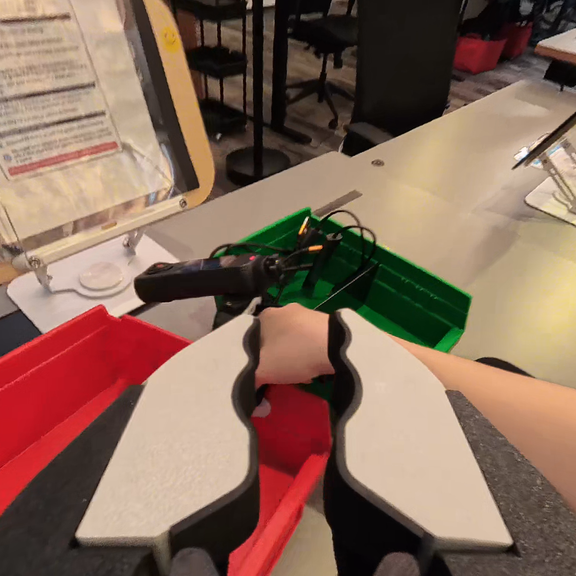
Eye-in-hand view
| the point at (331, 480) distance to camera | 2.9 in. |
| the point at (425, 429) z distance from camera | 3.1 in. |
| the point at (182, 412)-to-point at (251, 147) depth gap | 97.1 in. |
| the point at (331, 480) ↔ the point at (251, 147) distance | 103.3 in. |
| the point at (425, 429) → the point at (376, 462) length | 0.6 in. |
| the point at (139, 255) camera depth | 26.7 in. |
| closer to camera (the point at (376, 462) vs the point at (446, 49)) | The point at (376, 462). |
